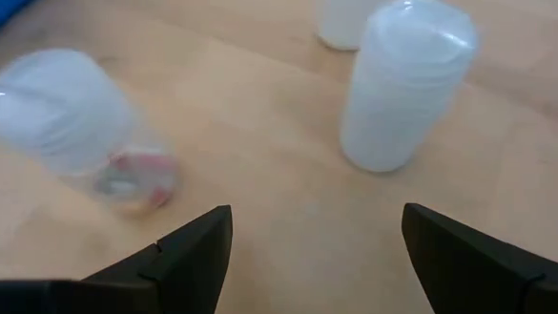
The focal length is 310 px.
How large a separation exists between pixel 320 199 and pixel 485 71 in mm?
114

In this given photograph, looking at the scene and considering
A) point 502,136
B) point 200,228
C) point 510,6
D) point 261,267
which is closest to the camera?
point 200,228

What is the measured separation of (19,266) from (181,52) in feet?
0.373

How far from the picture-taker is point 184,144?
5.28 inches

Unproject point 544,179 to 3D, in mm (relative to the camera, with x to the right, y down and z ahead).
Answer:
(113, 10, 127)

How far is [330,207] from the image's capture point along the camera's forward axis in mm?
121

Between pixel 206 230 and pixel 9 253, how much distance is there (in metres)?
0.085

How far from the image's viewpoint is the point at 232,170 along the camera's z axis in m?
0.129

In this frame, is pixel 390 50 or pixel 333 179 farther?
pixel 333 179

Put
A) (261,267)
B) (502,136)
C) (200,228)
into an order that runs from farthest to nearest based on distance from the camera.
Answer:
(502,136)
(261,267)
(200,228)

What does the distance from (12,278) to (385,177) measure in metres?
0.143

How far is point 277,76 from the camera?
152mm

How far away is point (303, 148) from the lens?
13.4 centimetres

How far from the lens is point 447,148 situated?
0.440 ft

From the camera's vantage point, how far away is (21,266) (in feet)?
0.361

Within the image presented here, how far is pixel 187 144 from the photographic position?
13.4 centimetres

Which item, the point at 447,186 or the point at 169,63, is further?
the point at 169,63

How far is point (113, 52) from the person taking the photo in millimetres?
159

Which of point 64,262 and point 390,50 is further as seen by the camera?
point 64,262

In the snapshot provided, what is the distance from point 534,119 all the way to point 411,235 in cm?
10.0

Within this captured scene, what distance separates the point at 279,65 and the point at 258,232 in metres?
0.085

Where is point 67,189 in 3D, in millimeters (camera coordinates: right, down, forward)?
(-85, 13, 124)

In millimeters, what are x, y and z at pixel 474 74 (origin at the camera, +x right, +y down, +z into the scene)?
(100, -42, 154)
